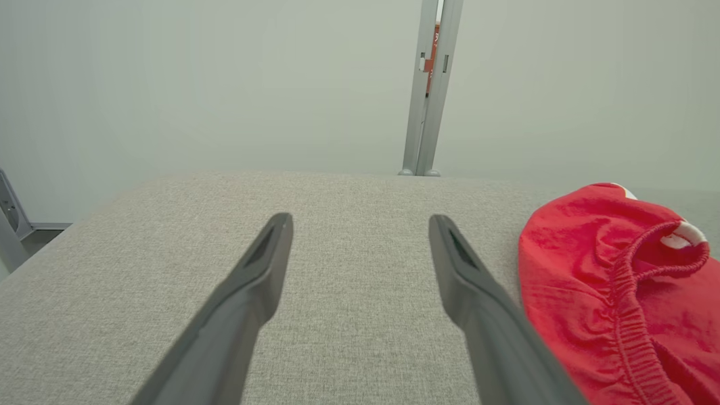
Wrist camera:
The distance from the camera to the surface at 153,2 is 608 mm.
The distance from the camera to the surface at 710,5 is 655 mm.
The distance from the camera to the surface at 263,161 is 777 mm.
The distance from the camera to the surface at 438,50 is 682 mm.
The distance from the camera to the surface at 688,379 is 180 mm.
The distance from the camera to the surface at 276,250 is 88 mm.
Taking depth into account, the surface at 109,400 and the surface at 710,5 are 1121 mm apart.
